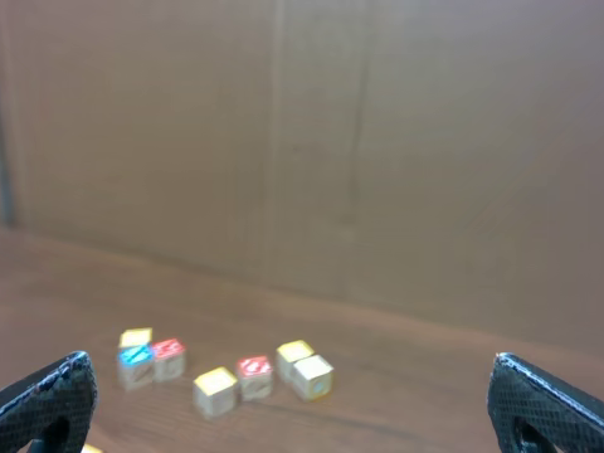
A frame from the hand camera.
depth from camera for the red-K block located at (x=169, y=347)
A rough figure will do.

46 cm

How wide is the small wooden block located at (x=256, y=371), for grasping purposes? A rough figure will do.

3 cm

Distance of the small wooden block located at (x=256, y=371) from the lens? A rough figure will do.

43 cm

How far is the small wooden block located at (x=256, y=371) located from the red-K block located at (x=169, y=347)? A rough figure will do.

11 cm

